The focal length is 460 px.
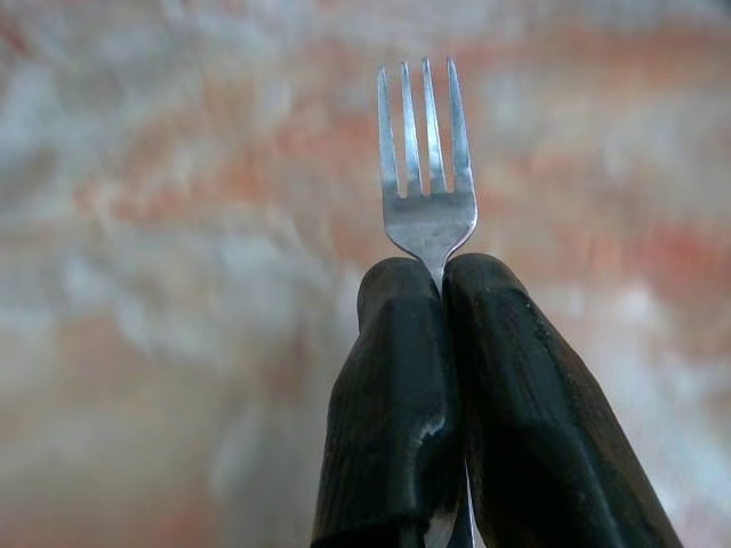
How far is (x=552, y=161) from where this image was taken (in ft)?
0.840

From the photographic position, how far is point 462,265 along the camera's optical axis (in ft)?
0.287

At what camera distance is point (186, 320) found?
187 mm

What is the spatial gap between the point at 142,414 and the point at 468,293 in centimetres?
13.5

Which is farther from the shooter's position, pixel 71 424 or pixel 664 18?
pixel 664 18

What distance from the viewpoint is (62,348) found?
0.179 metres

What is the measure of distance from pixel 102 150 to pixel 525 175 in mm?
250

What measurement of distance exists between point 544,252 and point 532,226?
0.059 feet

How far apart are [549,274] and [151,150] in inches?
9.27

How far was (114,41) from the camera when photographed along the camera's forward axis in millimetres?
392

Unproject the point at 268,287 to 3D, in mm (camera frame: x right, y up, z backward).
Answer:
(-42, -6, -198)

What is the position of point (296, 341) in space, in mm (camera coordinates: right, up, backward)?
(-27, -27, -179)

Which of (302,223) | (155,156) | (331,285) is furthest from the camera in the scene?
(155,156)

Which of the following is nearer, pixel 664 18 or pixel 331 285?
pixel 331 285

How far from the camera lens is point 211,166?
26.1 cm

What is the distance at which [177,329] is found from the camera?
0.184m

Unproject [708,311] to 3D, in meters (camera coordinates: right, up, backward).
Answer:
(0.140, -0.015, -0.184)

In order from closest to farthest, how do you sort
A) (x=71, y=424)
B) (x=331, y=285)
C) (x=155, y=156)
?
(x=71, y=424), (x=331, y=285), (x=155, y=156)

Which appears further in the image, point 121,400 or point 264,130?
point 264,130

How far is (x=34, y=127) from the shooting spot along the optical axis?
29.6 centimetres

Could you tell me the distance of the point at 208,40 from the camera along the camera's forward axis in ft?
1.271

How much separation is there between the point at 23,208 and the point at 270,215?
0.134 metres

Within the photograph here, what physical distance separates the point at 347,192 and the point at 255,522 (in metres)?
0.160
